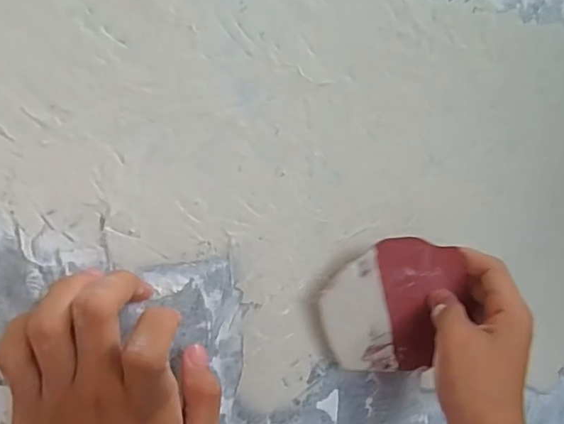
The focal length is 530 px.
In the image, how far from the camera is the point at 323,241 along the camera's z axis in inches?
14.46

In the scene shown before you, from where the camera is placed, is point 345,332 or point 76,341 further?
point 345,332

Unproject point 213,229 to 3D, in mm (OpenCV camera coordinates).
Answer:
(-38, 13, 339)

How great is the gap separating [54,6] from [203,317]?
0.569ft

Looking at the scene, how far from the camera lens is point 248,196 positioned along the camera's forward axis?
0.347 metres

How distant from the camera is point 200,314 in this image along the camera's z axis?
337 millimetres

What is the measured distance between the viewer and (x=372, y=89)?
0.378 meters

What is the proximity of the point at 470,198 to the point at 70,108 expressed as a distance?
277 millimetres

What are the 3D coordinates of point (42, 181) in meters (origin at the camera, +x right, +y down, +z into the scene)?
(-0.114, -0.011, 0.307)

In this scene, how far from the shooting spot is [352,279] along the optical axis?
34.0cm

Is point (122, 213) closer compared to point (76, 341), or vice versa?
point (76, 341)

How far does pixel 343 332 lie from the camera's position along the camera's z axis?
0.347m

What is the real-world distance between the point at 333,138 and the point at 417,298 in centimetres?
12.1

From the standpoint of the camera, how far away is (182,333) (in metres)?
0.332

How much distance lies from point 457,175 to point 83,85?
254mm

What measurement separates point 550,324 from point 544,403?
0.079 m

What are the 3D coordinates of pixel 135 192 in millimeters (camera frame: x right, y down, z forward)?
(-76, -7, 323)

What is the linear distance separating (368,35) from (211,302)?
0.205 meters

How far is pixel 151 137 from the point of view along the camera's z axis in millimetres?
327

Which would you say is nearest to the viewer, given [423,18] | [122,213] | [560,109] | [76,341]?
[76,341]

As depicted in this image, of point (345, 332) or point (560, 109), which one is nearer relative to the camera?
point (345, 332)

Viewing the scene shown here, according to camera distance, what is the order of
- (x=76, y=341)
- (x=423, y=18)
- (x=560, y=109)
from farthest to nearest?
(x=560, y=109), (x=423, y=18), (x=76, y=341)

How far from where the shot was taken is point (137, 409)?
27.1cm
